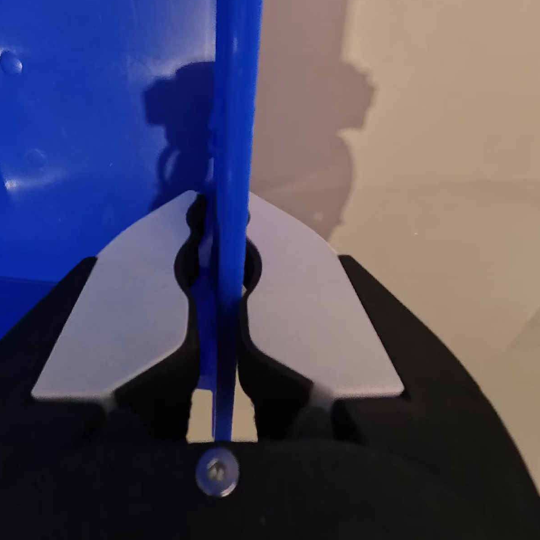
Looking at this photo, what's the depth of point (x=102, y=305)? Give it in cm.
7.9 centimetres

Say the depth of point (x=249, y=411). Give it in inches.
12.0 inches

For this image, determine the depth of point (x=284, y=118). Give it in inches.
6.2 inches

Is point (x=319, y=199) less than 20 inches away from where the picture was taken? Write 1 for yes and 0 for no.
1

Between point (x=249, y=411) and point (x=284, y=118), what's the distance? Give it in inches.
9.1 inches

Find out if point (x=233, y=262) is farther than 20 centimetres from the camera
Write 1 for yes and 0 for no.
0

